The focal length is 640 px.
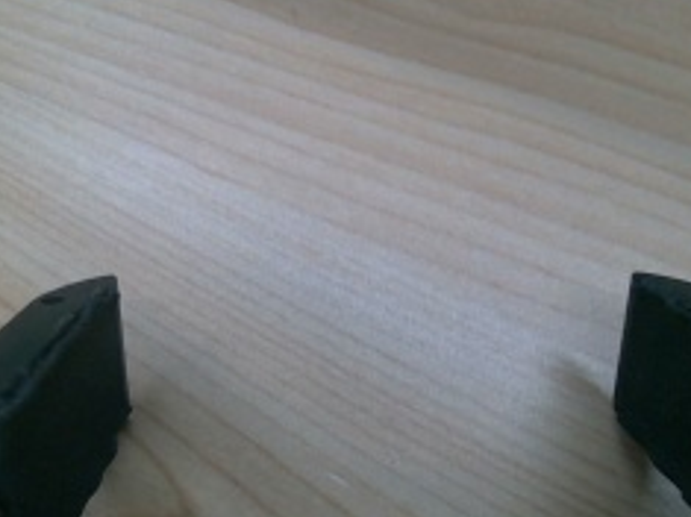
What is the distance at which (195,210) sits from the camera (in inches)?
4.77

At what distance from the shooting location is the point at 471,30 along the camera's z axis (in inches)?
5.89

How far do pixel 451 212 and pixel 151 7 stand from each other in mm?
86

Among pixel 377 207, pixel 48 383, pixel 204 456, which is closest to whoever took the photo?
pixel 48 383

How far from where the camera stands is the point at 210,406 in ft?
0.338

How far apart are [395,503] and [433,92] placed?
0.085 m

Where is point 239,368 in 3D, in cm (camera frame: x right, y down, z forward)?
(-1.8, 1.9, 10.7)

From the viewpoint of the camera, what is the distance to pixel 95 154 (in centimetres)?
12.6

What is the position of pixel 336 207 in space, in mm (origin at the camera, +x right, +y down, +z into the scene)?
(-2, -10, 123)

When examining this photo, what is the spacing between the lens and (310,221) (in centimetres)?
12.1

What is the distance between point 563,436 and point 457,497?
0.020 m

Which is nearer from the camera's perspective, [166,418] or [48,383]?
[48,383]

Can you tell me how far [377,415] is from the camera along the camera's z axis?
104 mm

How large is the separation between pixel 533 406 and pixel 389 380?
0.024 metres

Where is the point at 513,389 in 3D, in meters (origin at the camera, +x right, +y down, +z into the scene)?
(0.028, 0.022, 0.108)

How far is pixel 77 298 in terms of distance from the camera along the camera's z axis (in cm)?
8.0

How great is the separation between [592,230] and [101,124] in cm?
10.0

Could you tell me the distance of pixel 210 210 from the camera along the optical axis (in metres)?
0.121

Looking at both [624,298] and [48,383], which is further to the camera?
[624,298]

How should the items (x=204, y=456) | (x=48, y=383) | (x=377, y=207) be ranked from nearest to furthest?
(x=48, y=383) < (x=204, y=456) < (x=377, y=207)

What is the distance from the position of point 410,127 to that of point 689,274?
0.197 ft

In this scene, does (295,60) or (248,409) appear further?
(295,60)

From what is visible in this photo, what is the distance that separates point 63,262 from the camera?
0.114m
